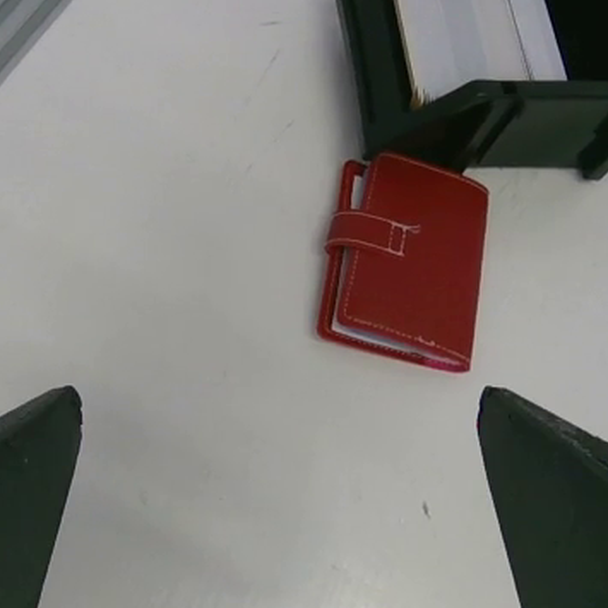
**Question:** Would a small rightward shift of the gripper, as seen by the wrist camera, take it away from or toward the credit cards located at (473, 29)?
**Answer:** toward

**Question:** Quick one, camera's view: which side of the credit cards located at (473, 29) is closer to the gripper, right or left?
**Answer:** left

